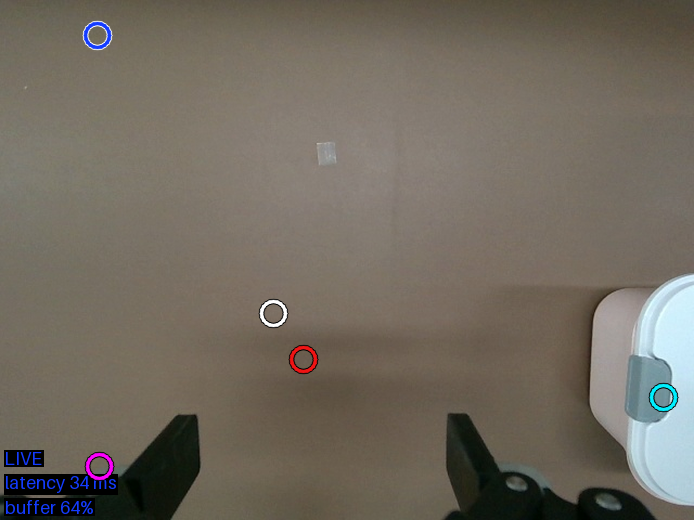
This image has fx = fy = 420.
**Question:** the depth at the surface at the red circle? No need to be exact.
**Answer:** Around 59 centimeters.

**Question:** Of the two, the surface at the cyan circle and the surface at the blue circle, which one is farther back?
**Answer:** The surface at the blue circle.

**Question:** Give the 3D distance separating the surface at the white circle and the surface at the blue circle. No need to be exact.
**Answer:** Around 44 centimeters.

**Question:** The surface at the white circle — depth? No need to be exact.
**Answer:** Around 59 centimeters.

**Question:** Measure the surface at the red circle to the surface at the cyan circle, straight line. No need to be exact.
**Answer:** Around 42 centimeters.

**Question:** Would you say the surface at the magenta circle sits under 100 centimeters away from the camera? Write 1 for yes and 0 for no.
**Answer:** 1

